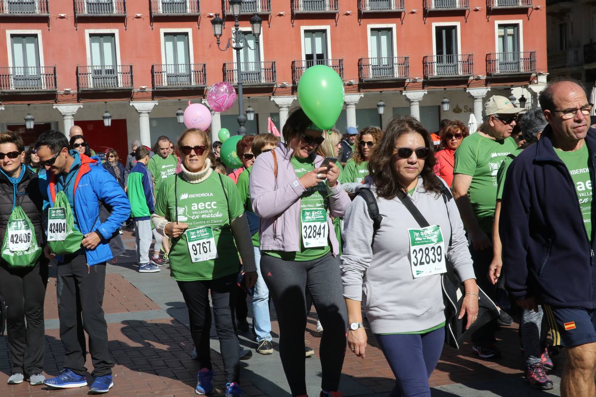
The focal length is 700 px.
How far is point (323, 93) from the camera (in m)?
4.211
